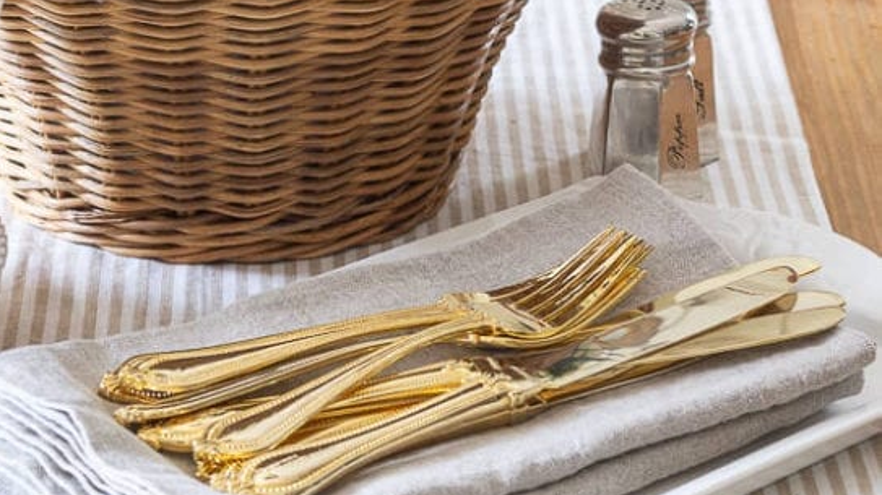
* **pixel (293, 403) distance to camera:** 0.907 metres.
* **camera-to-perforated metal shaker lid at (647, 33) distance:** 1.082 metres.
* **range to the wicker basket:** 1.011 metres.
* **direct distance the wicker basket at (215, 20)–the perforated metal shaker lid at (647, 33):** 0.178 metres.
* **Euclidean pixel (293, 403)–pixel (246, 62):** 0.159 metres.
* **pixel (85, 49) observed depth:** 1.036 metres.
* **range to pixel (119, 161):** 1.071 metres.
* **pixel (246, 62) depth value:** 1.027 metres.
